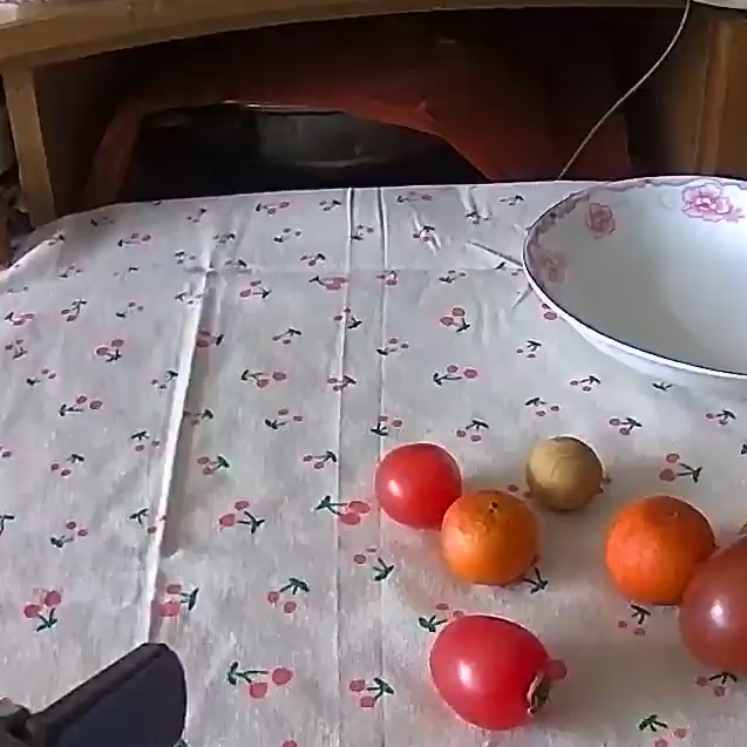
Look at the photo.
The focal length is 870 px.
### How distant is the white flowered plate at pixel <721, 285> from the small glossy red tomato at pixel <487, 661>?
roughly 0.257 meters

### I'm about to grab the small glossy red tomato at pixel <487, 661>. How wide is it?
roughly 0.031 meters

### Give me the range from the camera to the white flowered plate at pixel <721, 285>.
roughly 0.407 meters

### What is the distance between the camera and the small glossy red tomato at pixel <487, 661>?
roughly 0.224 meters

